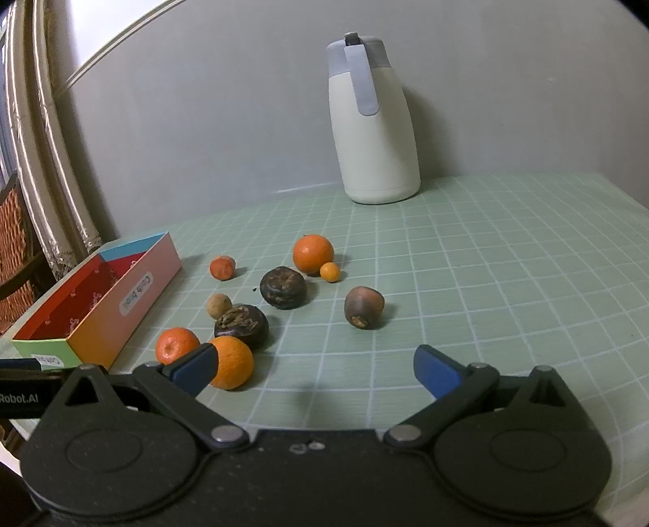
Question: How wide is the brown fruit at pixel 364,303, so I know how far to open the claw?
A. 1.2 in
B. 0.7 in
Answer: A. 1.2 in

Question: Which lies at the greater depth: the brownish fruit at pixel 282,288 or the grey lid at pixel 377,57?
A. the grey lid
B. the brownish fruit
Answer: A. the grey lid

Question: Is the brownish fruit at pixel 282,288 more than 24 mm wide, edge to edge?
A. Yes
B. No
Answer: A. Yes

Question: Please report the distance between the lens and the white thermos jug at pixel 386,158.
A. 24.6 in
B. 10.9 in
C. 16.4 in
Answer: C. 16.4 in

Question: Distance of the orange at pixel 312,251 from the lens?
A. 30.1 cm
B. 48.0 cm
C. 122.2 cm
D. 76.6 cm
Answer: A. 30.1 cm

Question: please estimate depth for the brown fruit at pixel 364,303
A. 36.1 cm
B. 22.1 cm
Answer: B. 22.1 cm

